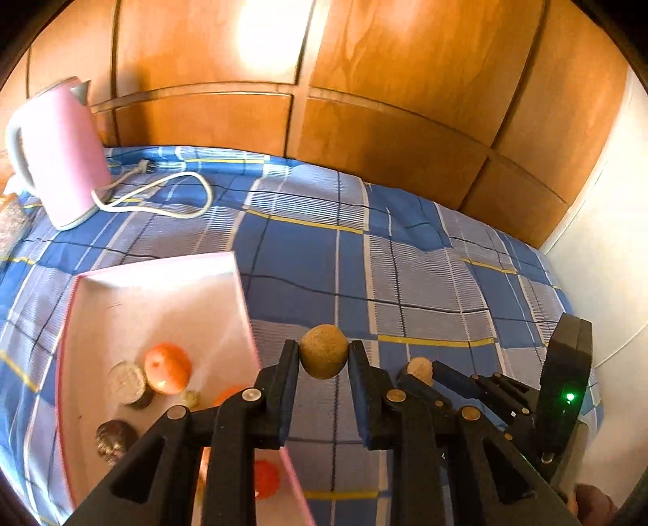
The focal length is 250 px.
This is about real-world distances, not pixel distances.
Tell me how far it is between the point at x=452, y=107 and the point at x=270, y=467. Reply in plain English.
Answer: The straight-line distance between the point at x=452, y=107 and the point at x=270, y=467 is 543 millimetres.
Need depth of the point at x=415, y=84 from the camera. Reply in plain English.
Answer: The photo places the point at x=415, y=84 at a depth of 294 millimetres.
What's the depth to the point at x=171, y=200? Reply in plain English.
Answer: The depth of the point at x=171, y=200 is 315 millimetres.
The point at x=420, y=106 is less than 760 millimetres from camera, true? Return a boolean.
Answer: True
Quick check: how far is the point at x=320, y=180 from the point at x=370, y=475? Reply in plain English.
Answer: The point at x=320, y=180 and the point at x=370, y=475 sit about 409 millimetres from each other.
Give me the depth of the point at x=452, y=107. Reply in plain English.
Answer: In this image, the depth of the point at x=452, y=107 is roughly 315 millimetres.
